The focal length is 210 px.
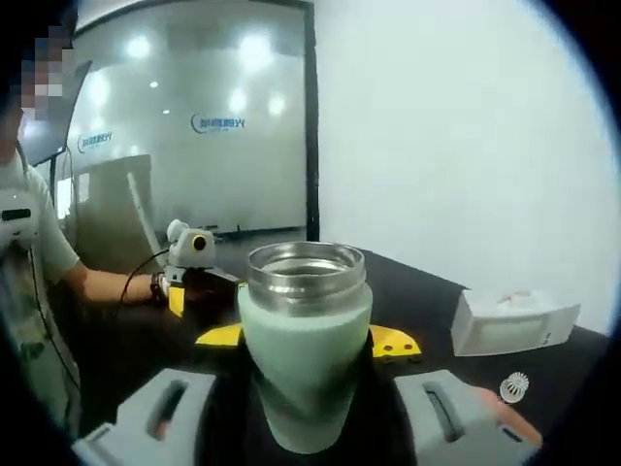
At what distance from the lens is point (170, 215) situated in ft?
2.352

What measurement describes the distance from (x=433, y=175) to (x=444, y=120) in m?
0.146

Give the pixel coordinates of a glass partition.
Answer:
(195,116)

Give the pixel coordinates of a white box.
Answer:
[513,322]

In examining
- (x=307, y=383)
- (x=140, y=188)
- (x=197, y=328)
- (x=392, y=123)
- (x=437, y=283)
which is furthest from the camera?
(x=140, y=188)

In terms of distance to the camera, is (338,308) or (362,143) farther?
(362,143)

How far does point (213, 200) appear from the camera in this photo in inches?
31.06

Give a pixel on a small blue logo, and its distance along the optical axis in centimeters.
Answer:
(216, 122), 72.3 centimeters

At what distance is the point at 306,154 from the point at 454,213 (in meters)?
0.720

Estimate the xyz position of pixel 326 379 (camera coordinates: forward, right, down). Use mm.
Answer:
(70, 7, 62)

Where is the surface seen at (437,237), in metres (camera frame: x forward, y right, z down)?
(0.436, 0.318, 0.014)

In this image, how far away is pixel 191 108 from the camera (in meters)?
0.657

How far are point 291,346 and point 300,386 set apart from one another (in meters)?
0.026

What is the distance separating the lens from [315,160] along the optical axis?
91.0 centimetres

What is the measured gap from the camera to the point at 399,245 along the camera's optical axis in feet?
1.820

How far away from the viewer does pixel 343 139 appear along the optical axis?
2.404 feet

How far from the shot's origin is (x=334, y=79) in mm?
708

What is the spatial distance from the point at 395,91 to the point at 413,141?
0.584ft

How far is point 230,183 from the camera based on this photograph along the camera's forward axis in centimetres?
80.6

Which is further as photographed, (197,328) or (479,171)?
(479,171)
